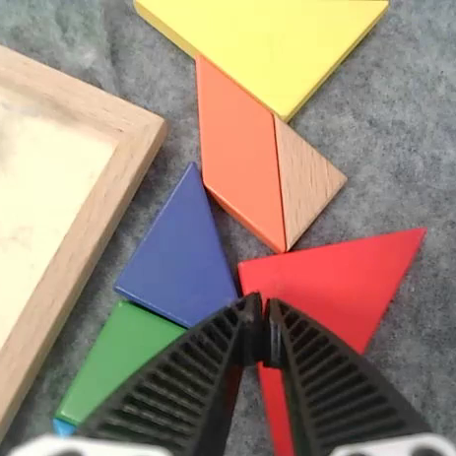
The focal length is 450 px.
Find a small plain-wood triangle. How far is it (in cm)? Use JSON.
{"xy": [305, 181], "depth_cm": 15.6}
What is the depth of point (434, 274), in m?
0.161
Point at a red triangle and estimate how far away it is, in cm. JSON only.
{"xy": [340, 277], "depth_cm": 14.9}
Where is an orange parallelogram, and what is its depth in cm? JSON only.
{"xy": [238, 159], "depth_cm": 15.2}
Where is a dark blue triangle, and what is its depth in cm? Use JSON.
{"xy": [179, 258], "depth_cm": 14.0}
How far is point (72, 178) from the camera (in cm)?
14.4
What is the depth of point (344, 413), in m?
0.086
